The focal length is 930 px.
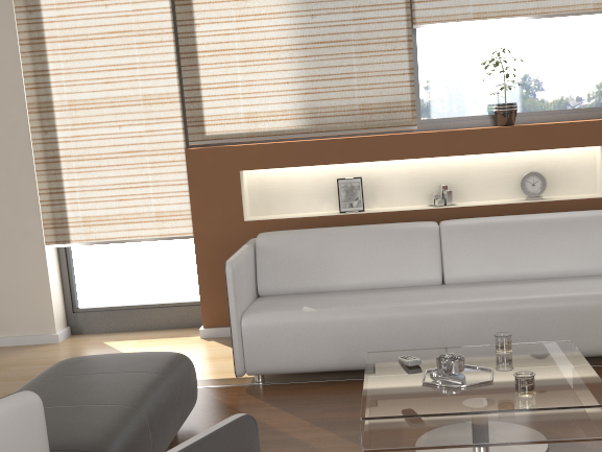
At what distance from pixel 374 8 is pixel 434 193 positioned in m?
1.21

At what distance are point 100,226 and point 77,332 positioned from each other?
2.74ft

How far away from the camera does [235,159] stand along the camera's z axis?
19.0 ft

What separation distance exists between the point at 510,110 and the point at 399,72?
72 cm

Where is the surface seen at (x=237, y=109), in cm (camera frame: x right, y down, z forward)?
(-39, -72, 584)

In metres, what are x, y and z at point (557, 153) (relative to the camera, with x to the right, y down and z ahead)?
(1.63, -0.46, 5.84)

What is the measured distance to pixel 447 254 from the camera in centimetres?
514

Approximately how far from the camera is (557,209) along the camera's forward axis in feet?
18.5

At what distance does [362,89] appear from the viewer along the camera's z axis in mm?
5750

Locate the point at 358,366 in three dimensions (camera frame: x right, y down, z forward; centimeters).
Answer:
(29, 72, 466)

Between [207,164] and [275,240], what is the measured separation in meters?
0.83

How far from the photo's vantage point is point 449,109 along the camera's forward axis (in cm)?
598

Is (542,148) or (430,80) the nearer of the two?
(542,148)

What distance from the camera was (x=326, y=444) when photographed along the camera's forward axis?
381cm

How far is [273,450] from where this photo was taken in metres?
3.79

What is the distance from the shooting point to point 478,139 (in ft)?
18.5

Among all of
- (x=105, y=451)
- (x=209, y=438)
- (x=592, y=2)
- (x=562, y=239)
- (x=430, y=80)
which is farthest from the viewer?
(x=430, y=80)

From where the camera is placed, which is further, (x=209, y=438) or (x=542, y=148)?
(x=542, y=148)

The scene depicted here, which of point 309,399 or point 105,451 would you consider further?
point 309,399

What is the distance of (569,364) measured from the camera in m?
3.62

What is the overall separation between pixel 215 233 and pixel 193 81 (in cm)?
95

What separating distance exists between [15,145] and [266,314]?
232 centimetres

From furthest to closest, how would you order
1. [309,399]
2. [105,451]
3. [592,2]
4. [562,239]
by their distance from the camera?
[592,2] > [562,239] > [309,399] > [105,451]
